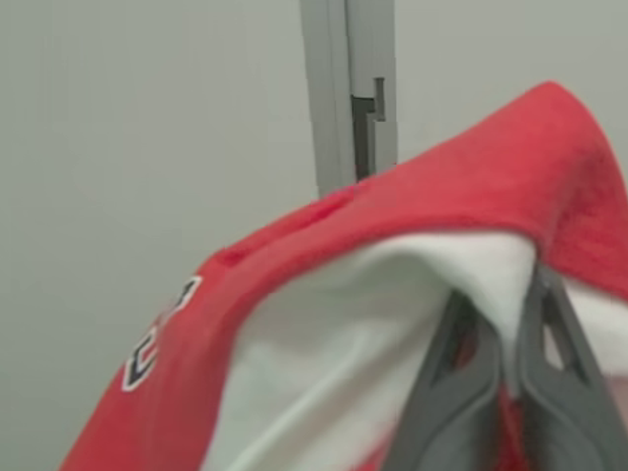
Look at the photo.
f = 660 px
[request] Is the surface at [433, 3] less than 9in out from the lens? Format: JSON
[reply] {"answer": false}
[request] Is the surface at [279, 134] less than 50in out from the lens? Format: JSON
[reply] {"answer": true}
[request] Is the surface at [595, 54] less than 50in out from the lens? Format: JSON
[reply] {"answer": true}
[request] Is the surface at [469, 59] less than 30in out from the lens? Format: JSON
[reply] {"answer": true}
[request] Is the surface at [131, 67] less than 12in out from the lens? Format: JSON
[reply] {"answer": false}
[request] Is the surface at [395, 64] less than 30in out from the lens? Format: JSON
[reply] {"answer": true}
